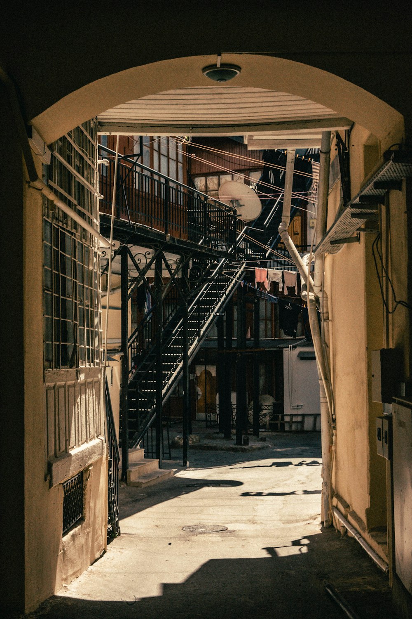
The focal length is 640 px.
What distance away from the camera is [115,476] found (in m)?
9.85

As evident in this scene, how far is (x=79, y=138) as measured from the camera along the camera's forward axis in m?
7.86

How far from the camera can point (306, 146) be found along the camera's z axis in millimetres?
10023

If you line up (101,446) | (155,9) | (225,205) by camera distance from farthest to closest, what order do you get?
1. (225,205)
2. (101,446)
3. (155,9)

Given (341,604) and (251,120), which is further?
(251,120)

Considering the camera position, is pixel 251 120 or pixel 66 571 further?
pixel 251 120

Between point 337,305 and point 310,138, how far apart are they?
261cm

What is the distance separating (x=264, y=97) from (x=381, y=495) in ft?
15.6

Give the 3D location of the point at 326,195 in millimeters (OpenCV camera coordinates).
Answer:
(1760, -1657, 9375)

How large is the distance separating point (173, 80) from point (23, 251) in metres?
2.05

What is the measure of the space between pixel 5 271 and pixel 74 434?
2.34 m

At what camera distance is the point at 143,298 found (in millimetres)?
18531

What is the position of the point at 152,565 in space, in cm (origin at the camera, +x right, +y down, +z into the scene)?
(-66, 314, 788)

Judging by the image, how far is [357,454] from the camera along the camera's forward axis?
7.95 metres

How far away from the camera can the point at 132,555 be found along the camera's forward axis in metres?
8.29

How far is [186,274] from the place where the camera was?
16.3 m

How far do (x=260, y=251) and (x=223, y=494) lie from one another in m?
11.9

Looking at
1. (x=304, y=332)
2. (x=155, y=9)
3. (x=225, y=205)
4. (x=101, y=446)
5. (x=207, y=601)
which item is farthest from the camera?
(x=304, y=332)

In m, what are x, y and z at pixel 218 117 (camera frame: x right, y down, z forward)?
(0.15, -2.36, 7.91)

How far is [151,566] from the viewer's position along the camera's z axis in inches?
307

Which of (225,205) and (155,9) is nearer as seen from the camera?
(155,9)

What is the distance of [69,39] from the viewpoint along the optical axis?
17.4 ft

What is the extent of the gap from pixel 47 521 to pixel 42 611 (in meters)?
0.73
